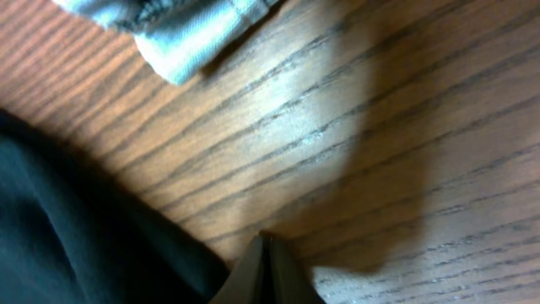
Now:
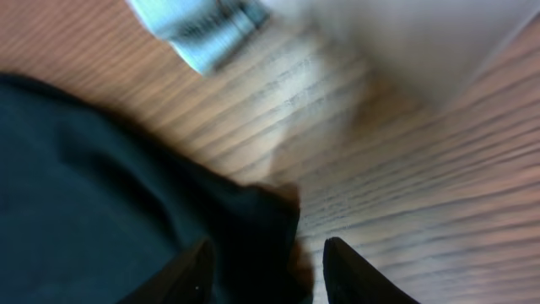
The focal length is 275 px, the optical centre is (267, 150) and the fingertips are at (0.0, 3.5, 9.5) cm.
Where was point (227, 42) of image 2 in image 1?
[219, 34]
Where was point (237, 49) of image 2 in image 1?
[235, 45]
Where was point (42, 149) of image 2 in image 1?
out of view
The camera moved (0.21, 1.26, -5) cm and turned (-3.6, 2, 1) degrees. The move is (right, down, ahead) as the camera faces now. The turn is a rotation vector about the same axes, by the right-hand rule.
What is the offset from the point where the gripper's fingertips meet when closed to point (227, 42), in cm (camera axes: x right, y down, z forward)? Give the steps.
In image 1: (219, 34)
Lens distortion: small
With the camera's turn undone = (219, 34) rotated by (3.6, -2, -1) degrees = (205, 13)
Shift in y = 13 - 42 = -29 px
Pixels from centre = 13 - 150 = -137 px
Depth = (focal length * move down - pixels from centre * move ahead) / shift = (275 * 1.26 - (-137) * (-5)) / (-29) = (346.5 - 685) / (-29) = -338.5 / (-29) = 11.7 cm
Right of the camera = (x - centre x) * depth / focal length = (227 - 267) * 11.7 / 275 = -1.7 cm
Down from the camera = (y - centre y) * depth / focal length = (42 - 150) * 11.7 / 275 = -4.6 cm
From the fingertips = (right, down, depth) - fingertips = (-1.7, -4.6, 11.7) - (0.0, 3.5, 9.5) = (-1.7, -8.1, 2.2) cm
Between the fingers? no
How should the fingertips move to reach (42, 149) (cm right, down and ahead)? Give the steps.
In image 1: out of view, so can't triangulate
Estimated depth ≈ 17.0 cm
Right of the camera ≈ -14.1 cm
Down from the camera ≈ -0.1 cm
From the fingertips = (right, down, depth) - fingertips = (-14.1, -0.1, 17.0) - (0.0, 3.5, 9.5) = (-14.1, -3.6, 7.5) cm
Between the fingers? no
